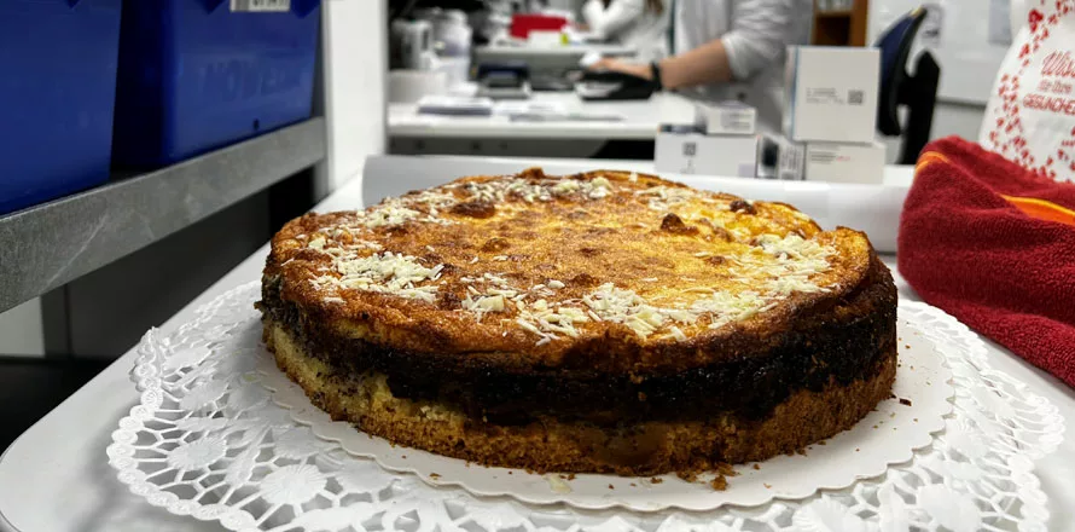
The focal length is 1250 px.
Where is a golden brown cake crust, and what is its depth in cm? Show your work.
Location: (582, 324)
Endpoints: (259, 305), (892, 339)
Size in the image = √((892 - 259)² + (339 - 305)²) = 634 px
Actual size ≈ 28.0 cm
Depth = focal length · actual size / size in the image = 1250 · 28.0 / 634 = 55.2 cm
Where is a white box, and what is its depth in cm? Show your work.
Location: (705, 154)
Endpoints: (655, 151), (756, 156)
Size in the image = √((756 - 655)² + (156 - 151)²) = 101 px
Actual size ≈ 7.8 cm
Depth = focal length · actual size / size in the image = 1250 · 7.8 / 101 = 96.5 cm
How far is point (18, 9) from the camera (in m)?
0.543
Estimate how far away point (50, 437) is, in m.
0.544
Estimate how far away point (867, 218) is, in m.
0.800
